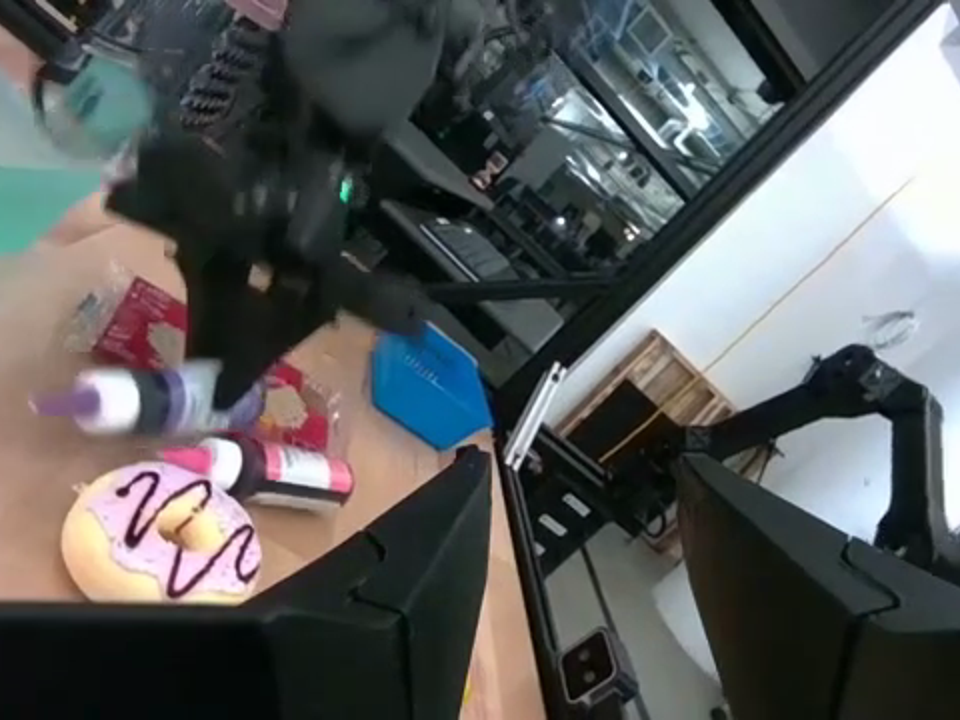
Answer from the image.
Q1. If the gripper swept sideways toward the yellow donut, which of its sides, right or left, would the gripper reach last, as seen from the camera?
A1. left

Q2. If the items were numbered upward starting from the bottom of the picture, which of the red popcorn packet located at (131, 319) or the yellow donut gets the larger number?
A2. the red popcorn packet

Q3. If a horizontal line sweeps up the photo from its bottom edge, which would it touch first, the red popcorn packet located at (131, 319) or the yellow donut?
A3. the yellow donut

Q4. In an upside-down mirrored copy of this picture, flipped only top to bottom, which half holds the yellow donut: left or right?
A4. left

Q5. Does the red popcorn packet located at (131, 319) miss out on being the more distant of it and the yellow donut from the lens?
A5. no

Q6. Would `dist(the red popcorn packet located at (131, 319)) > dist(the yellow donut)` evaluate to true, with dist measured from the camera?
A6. yes

